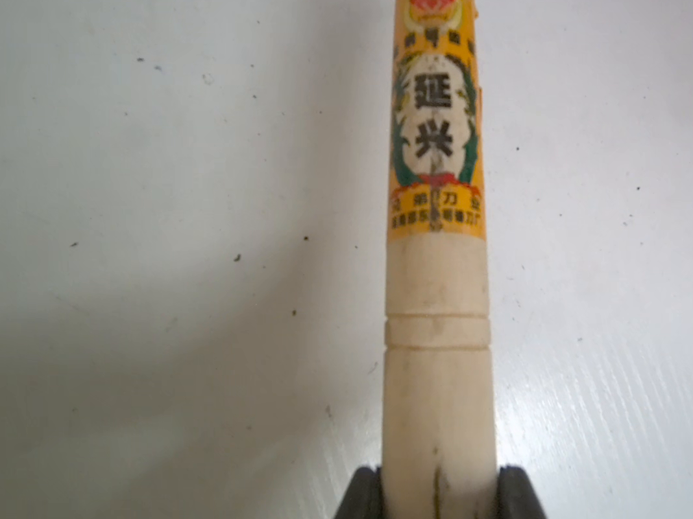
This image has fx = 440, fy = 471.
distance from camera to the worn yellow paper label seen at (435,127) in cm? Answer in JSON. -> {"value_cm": 8.4}
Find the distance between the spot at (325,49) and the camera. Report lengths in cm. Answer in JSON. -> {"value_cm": 14.5}
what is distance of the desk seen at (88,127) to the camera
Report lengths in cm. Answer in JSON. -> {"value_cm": 13.1}
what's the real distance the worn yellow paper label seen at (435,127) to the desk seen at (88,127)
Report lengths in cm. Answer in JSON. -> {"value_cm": 9.6}
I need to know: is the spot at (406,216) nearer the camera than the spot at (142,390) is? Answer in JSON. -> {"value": true}
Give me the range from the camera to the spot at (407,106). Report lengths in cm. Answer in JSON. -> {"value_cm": 8.7}
